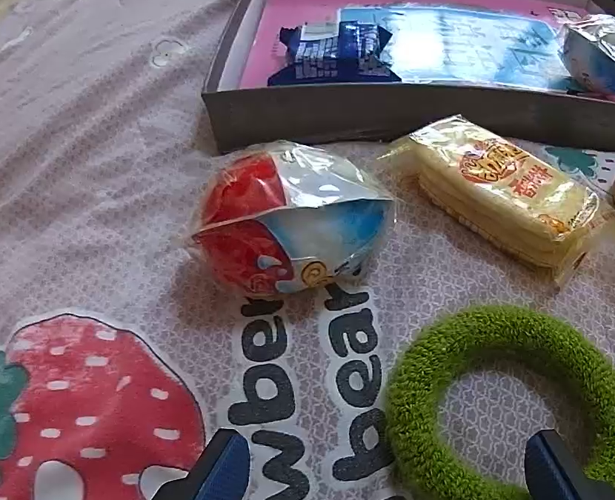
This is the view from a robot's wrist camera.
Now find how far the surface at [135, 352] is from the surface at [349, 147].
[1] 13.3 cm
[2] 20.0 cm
[1]
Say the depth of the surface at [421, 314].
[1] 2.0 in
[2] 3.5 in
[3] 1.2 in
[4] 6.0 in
[4]
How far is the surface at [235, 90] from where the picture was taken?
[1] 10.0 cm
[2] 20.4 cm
[2]
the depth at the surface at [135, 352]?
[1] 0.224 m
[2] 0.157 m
[2]
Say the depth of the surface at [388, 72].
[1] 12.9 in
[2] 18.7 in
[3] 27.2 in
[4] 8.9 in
[4]
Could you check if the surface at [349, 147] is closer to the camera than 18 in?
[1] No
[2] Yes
[2]
